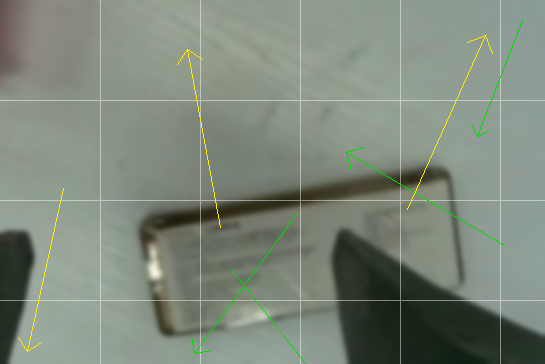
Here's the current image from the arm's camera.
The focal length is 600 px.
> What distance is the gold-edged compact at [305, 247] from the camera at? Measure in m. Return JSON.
{"result_m": 0.244}
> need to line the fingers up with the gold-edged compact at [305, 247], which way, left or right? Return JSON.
{"result": "right"}
